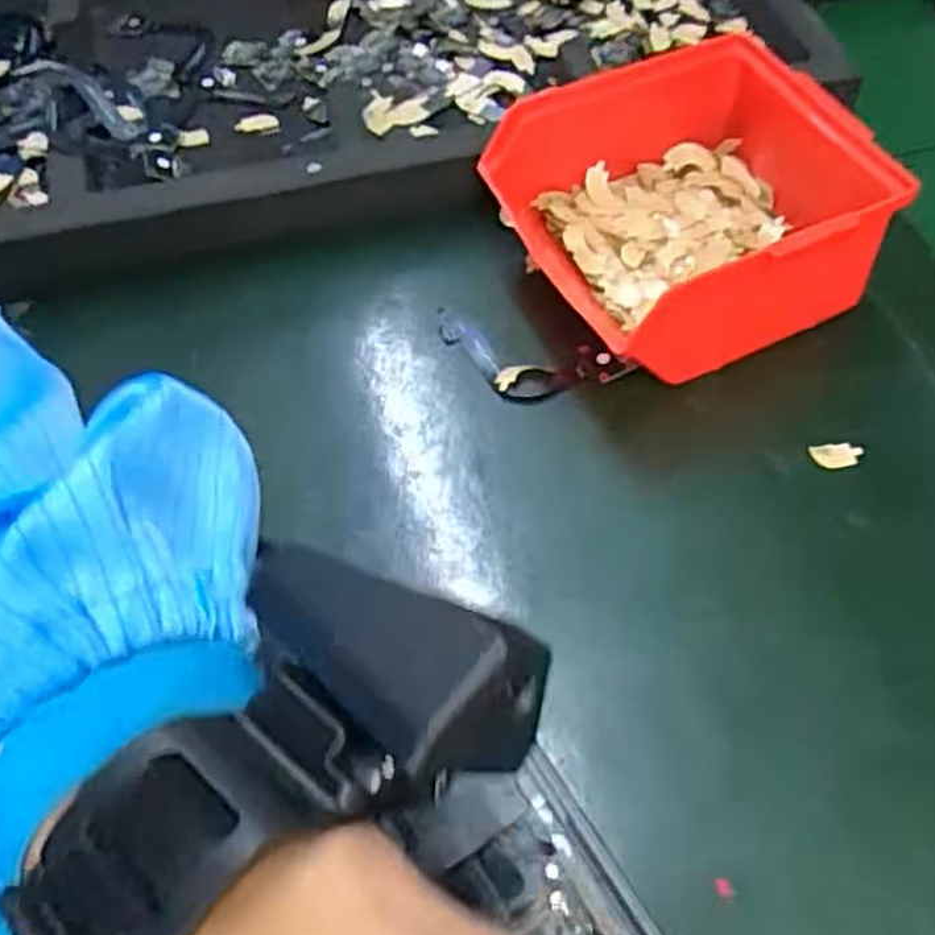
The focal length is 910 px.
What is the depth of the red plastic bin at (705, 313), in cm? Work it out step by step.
Edges: (593, 75), (816, 325)
Real span ≈ 13.8 cm
Span in pixels = √((816 - 593)² + (325 - 75)²) = 335 px
Depth = focal length · real span / span in pixels = 910 · 13.8 / 335 = 37.5 cm
